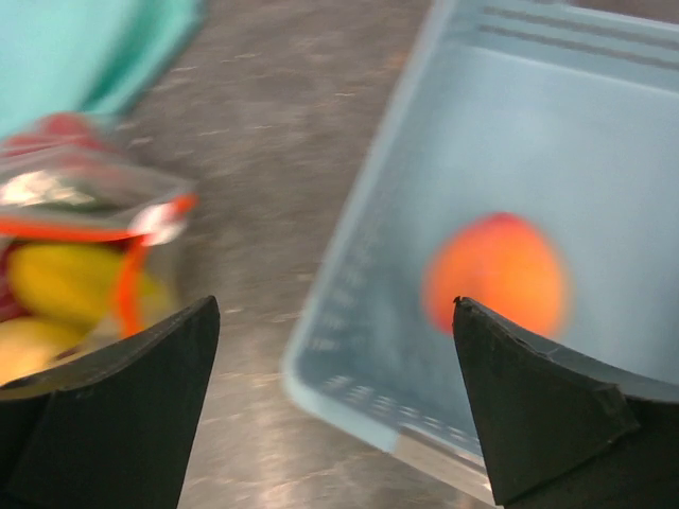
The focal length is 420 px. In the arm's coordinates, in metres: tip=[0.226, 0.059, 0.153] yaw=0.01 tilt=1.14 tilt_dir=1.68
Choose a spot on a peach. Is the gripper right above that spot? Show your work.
Peach: pixel (495, 276)
Spot straight below the gripper: (379, 328)
Offset right in the image ≈ 0.071 m
Offset up in the image ≈ 0.025 m
Image right, in the arm's axes = (cos(yaw), sin(yaw)) = (cos(0.01), sin(0.01)) = (1.000, 0.010)
Image up, in the arm's axes = (-sin(yaw), cos(yaw)) = (-0.010, 1.000)
Move = offset right × image right + offset up × image up = 0.071 × (1.000, 0.010) + 0.025 × (-0.010, 1.000) = (0.071, 0.026) m
Target = tip + move = (0.226, 0.059) + (0.071, 0.026) = (0.297, 0.085) m
Length of the move = √(0.071² + 0.026²) = 0.076 m
Lined up (within 0.02 m)? 0.076 ≥ 0.02, so no
